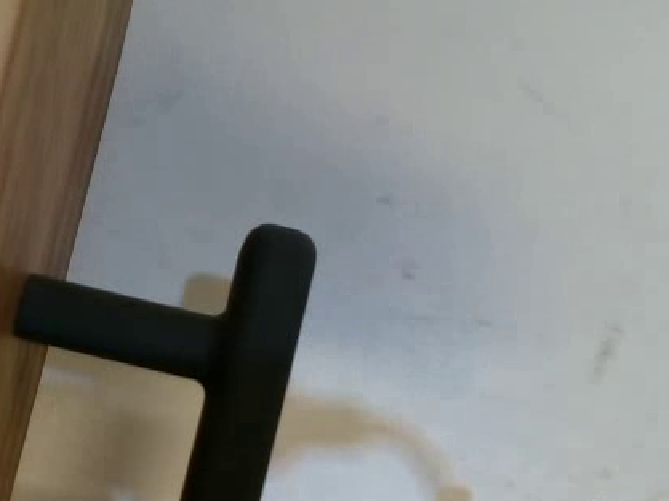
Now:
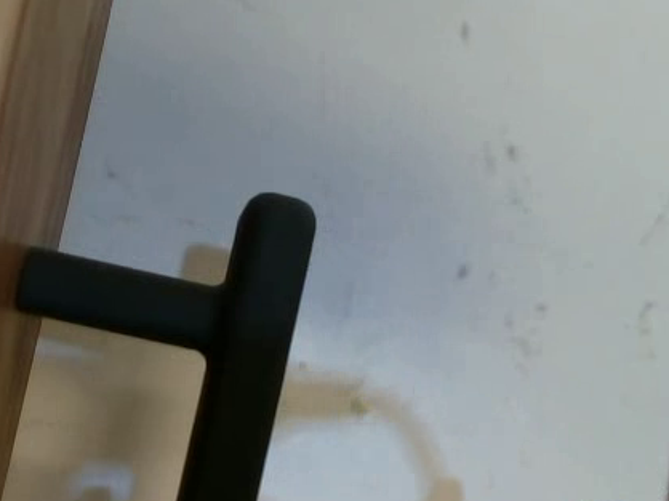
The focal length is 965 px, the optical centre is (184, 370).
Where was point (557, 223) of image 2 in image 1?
out of view
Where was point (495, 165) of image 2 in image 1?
out of view
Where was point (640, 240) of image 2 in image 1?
out of view
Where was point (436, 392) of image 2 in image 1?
out of view
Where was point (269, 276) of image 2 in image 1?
moved
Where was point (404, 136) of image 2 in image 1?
out of view
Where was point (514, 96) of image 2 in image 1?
out of view
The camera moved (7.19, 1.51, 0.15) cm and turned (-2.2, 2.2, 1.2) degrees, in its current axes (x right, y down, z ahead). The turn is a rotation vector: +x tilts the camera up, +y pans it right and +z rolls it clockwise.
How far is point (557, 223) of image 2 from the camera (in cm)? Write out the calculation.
In image 1: out of view, so can't triangulate
Depth ~ 26.6 cm
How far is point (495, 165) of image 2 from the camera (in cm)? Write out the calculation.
In image 1: out of view, so can't triangulate
Depth ~ 26.6 cm
